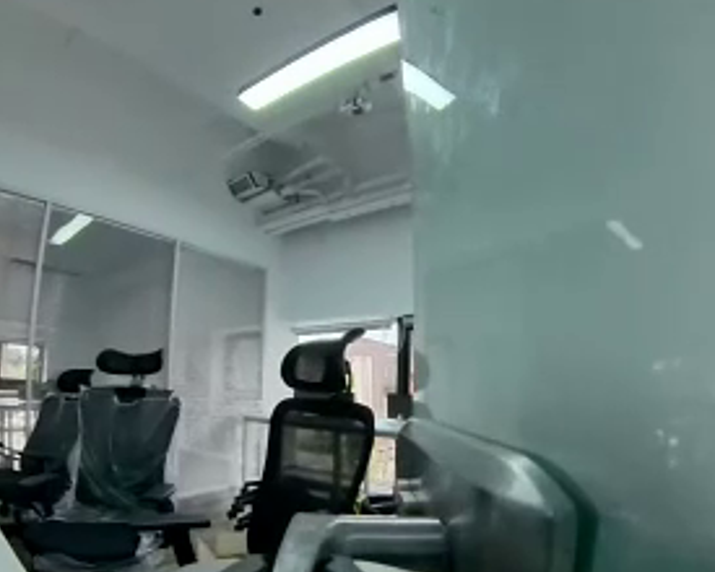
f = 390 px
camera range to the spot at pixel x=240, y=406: 4.0 m
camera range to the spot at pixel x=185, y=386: 3.5 m
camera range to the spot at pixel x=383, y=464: 3.7 m
